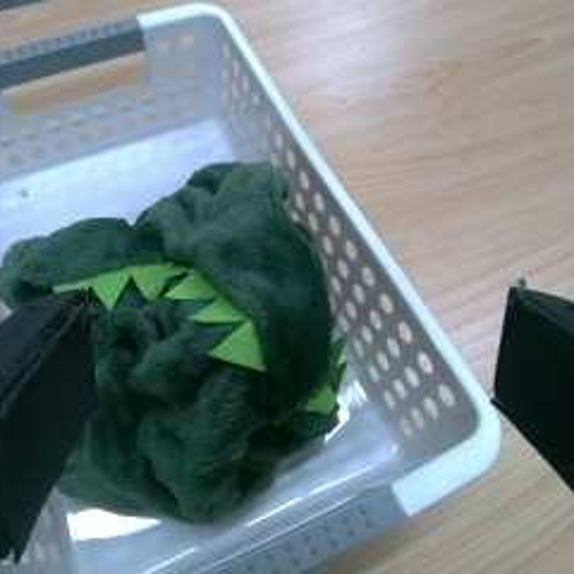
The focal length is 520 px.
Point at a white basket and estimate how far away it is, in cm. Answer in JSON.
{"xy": [8, 175], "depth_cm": 30.6}
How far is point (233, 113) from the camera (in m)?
0.301
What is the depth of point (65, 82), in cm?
35.5
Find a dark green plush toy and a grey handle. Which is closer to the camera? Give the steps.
Dark green plush toy: pixel (204, 276), depth ≈ 18.1 cm
Grey handle: pixel (20, 65), depth ≈ 25.9 cm
Compare the depths: 18.1 < 25.9
Closer to the camera: dark green plush toy
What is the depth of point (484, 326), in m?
0.273
